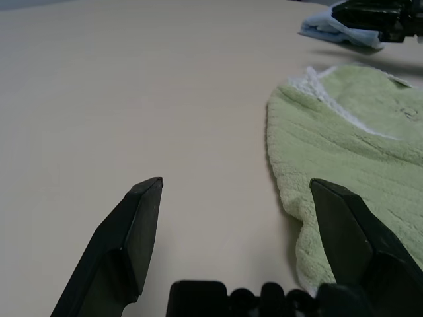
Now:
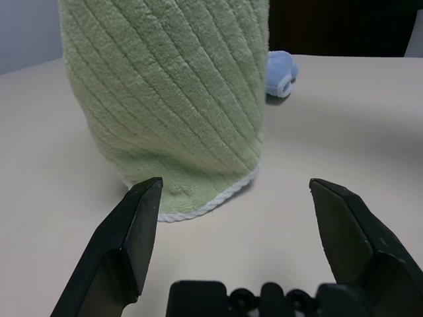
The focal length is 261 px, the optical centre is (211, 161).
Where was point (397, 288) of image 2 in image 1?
on the gripper
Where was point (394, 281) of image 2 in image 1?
on the gripper
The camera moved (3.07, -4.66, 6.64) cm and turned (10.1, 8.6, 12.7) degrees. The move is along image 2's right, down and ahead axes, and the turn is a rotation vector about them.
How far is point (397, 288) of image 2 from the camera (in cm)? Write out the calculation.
Match in image 1: it moves with the camera, so can't triangulate
Depth ≈ 6.7 cm
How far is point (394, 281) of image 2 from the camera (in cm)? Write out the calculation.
Match in image 1: it moves with the camera, so can't triangulate
Depth ≈ 6.8 cm
